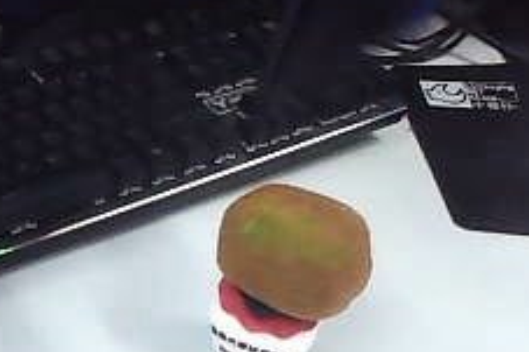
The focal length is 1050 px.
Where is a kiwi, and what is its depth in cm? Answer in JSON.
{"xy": [292, 245], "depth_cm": 45.7}
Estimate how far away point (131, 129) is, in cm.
61.5
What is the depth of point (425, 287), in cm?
60.6
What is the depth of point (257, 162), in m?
0.636
